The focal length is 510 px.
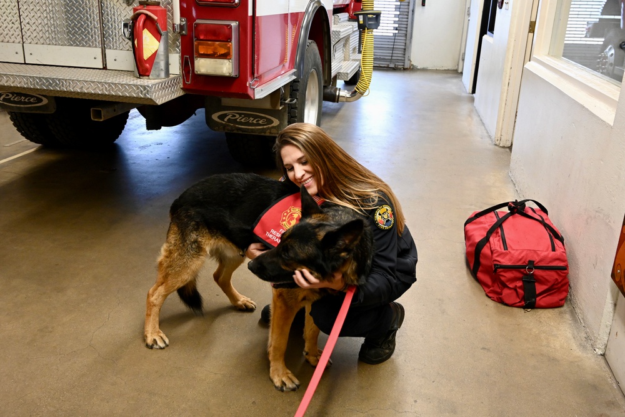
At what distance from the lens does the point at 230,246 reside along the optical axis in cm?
252

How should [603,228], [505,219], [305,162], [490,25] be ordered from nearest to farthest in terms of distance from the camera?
[305,162], [603,228], [505,219], [490,25]

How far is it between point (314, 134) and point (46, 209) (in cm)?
289

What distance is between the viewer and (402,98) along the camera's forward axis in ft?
30.4

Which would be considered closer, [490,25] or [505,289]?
[505,289]

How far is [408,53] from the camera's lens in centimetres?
1298

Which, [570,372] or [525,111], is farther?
[525,111]

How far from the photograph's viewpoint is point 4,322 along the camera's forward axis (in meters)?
2.77

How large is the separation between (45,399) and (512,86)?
18.9 feet

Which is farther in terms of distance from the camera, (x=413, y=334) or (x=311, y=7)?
(x=311, y=7)

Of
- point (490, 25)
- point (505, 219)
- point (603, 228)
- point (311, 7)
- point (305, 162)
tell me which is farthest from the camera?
point (490, 25)

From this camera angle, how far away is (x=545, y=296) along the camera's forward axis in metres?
3.12

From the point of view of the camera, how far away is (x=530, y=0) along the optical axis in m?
5.79

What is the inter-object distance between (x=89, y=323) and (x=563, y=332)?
263 cm

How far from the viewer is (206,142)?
6086 millimetres

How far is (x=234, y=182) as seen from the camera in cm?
254

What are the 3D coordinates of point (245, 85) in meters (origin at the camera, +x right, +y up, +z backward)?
(-0.44, 0.81, -3.40)

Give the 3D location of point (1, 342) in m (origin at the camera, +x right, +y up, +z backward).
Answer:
(-1.58, -0.68, -2.62)

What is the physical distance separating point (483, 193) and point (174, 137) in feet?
12.0

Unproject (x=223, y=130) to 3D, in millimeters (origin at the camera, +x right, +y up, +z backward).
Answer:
(-722, 633, -4172)

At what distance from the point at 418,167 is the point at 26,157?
409cm

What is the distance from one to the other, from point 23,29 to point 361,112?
529cm

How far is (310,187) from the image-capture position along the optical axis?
2.32 meters
